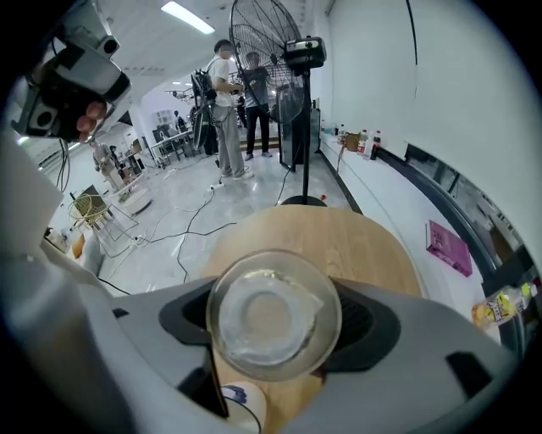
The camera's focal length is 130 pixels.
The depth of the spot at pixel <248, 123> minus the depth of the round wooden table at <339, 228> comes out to 151 cm.
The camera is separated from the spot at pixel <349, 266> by 24 cm.
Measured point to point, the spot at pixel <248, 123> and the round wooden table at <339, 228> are 226 cm apart.
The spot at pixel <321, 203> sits 105 cm from the camera.
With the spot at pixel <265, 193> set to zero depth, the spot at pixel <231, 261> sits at -105 cm.
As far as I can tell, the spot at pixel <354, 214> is 35 cm from the camera.
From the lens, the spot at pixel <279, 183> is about 146 cm away.
